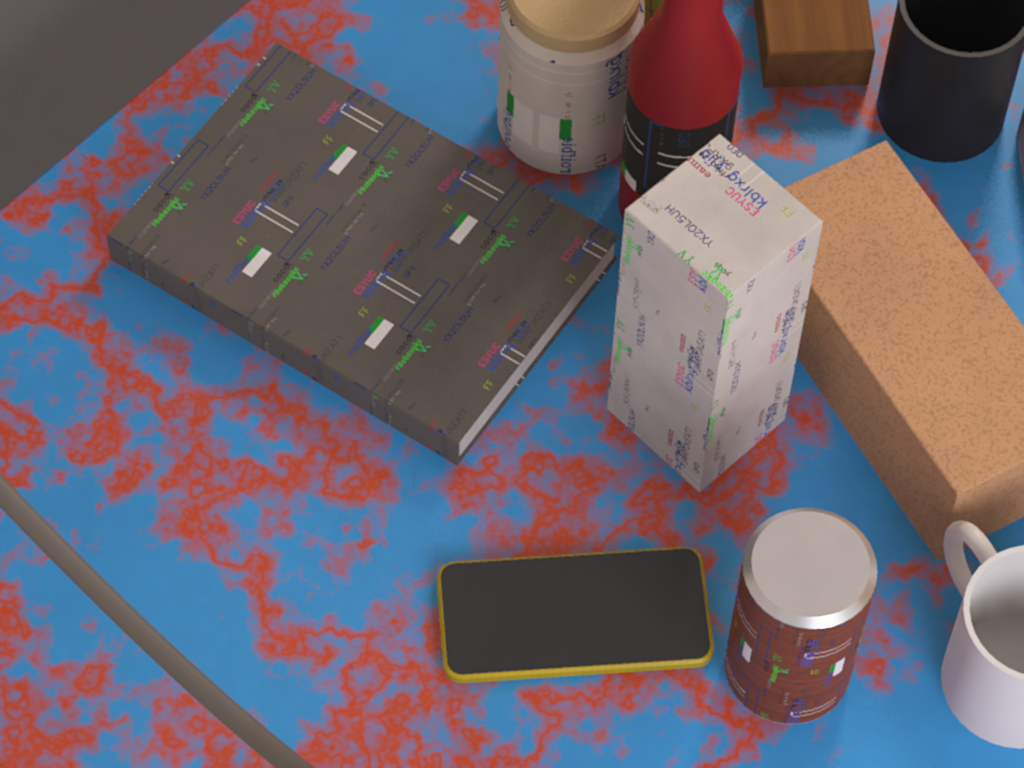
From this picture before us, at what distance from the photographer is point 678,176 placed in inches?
59.67

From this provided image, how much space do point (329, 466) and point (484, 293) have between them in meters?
0.129

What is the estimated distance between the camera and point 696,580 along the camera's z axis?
1.616m

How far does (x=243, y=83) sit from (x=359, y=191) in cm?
10.0

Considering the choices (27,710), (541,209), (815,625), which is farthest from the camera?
(541,209)

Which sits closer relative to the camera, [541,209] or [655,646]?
[655,646]

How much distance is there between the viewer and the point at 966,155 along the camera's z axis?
5.776ft

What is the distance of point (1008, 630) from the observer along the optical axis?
1.610 m

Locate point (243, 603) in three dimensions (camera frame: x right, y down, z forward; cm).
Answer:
(-14.1, 11.6, 161.4)

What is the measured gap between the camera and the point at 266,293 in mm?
1682

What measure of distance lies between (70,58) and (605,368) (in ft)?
1.461

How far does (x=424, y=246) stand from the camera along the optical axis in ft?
5.577

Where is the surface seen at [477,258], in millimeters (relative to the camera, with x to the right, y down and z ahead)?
(-19, -69, 1696)

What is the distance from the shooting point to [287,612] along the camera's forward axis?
5.288 ft

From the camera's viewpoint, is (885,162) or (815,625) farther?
(885,162)

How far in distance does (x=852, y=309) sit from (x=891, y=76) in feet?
0.583

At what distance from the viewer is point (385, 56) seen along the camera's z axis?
1.794m
